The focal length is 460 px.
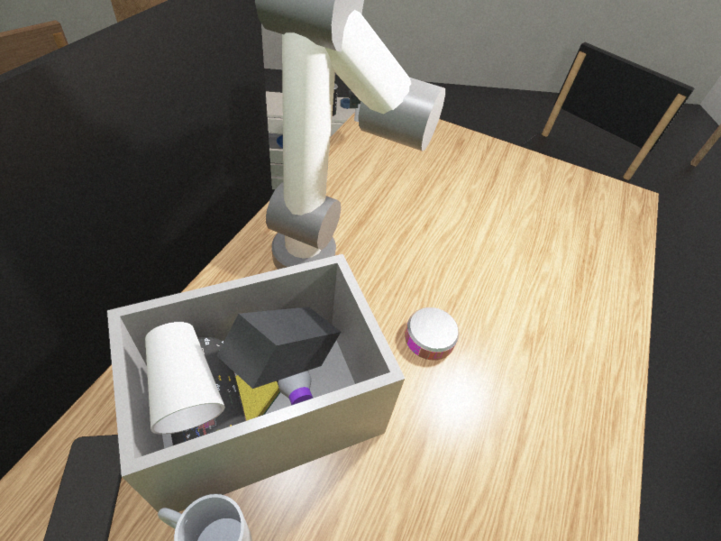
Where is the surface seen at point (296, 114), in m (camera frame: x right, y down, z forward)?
(-0.084, -0.205, 0.605)

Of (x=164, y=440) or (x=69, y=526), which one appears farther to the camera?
(x=164, y=440)

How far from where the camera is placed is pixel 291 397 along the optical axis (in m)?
0.61

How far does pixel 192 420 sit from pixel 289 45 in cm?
45.3

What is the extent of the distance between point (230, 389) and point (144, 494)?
0.462 feet

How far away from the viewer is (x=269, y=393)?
648mm

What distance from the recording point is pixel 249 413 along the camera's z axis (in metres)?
0.63

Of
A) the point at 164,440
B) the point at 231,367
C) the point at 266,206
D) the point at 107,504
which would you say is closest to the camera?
the point at 231,367

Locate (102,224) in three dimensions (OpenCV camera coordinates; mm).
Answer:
(-573, -103, 1020)

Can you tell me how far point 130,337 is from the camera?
1.880 feet

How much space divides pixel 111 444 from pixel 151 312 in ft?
0.65

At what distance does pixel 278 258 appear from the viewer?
31.58 inches

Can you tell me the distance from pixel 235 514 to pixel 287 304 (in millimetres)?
268

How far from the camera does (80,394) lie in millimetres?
1178

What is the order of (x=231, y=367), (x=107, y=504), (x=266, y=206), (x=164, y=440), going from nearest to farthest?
(x=231, y=367)
(x=107, y=504)
(x=164, y=440)
(x=266, y=206)

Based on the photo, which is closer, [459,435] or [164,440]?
[164,440]

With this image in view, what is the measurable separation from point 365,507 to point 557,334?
43.7cm

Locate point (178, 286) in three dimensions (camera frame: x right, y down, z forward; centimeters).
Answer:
(-55.0, 4.8, 139.3)

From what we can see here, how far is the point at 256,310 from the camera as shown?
0.64 m

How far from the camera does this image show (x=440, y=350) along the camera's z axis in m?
0.71

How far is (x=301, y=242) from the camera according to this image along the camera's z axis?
763 millimetres

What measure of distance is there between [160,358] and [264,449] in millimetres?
154
